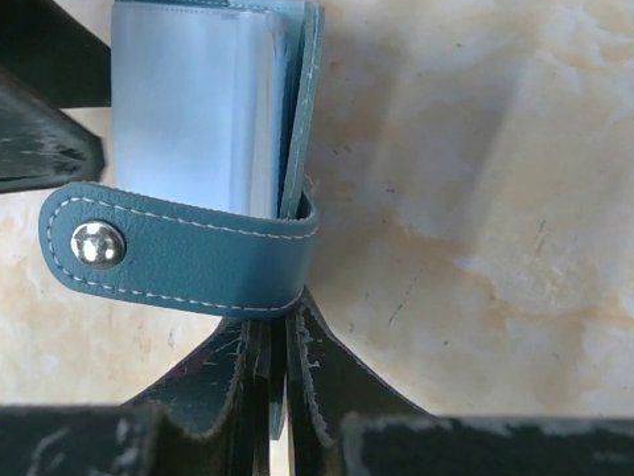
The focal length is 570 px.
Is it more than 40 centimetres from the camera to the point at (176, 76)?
No.
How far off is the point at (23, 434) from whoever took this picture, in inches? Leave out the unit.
1.3
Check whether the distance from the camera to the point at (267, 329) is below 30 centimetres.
Yes.
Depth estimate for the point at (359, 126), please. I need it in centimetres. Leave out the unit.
19.8
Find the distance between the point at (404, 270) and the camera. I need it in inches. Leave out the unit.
7.3
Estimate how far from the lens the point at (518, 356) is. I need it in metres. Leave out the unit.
0.167
